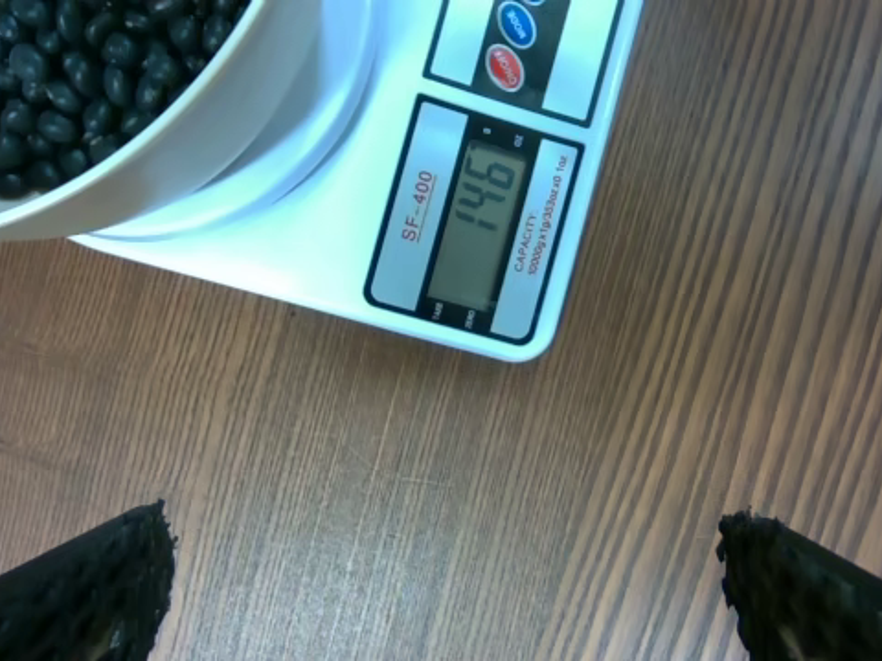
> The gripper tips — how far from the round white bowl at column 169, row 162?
approximately 9.0 centimetres
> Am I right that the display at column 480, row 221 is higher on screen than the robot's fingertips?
yes
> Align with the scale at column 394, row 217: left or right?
left
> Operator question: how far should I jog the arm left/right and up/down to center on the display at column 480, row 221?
right: 0.6 centimetres; up: 2.1 centimetres
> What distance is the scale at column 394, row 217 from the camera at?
approximately 18.6 centimetres
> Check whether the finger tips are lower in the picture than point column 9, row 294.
yes
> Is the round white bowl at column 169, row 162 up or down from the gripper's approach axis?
up
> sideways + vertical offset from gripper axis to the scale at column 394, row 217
left: 2.1 centimetres; up: 2.3 centimetres
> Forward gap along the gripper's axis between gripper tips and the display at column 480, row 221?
approximately 11.4 centimetres
